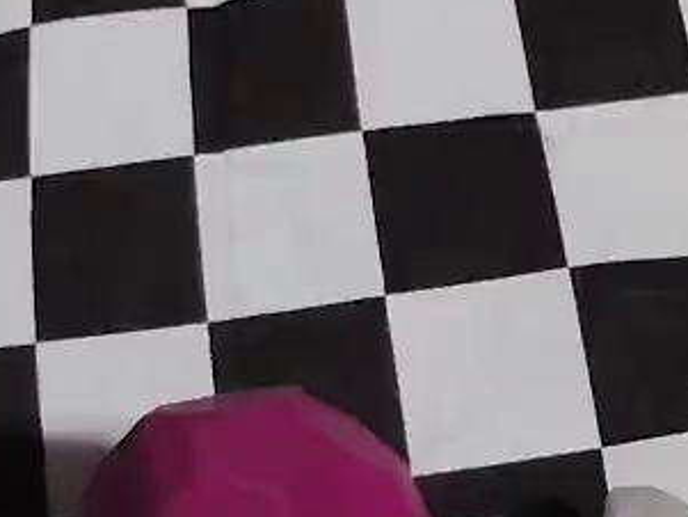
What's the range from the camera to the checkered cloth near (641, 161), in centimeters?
14 centimeters

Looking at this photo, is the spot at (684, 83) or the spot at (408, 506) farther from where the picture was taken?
the spot at (684, 83)

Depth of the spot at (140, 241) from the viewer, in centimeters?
14 centimeters

